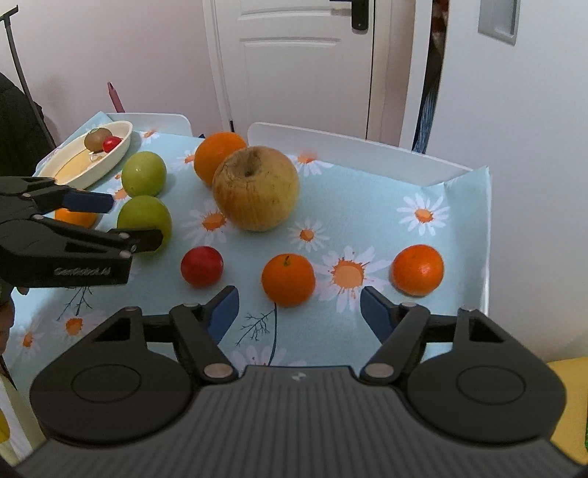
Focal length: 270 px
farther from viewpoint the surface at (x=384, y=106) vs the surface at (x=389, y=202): The surface at (x=384, y=106).
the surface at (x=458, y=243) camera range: 19.7 centimeters.
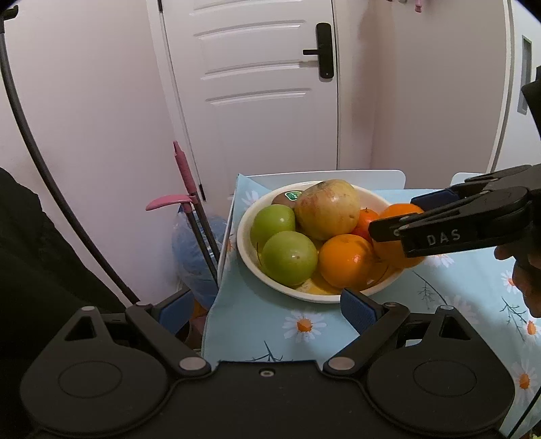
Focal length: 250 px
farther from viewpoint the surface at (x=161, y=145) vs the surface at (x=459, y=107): The surface at (x=161, y=145).
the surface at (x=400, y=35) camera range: 61.5 centimeters.
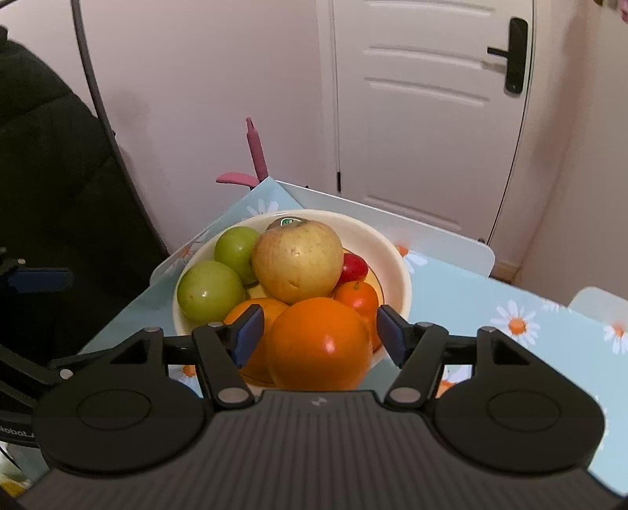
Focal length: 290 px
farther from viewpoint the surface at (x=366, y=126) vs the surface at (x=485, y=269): The surface at (x=366, y=126).
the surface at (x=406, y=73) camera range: 93.3 centimeters.
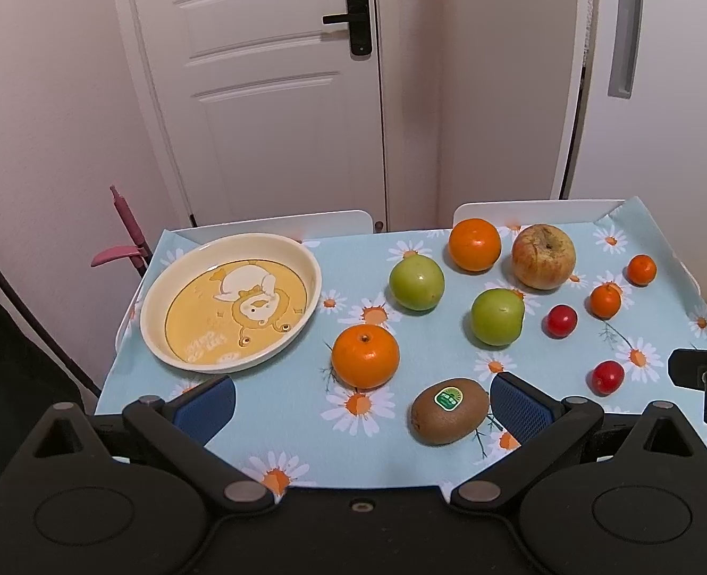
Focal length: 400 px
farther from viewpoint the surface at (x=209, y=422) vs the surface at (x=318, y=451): The surface at (x=318, y=451).
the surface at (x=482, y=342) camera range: 36.8 centimeters.
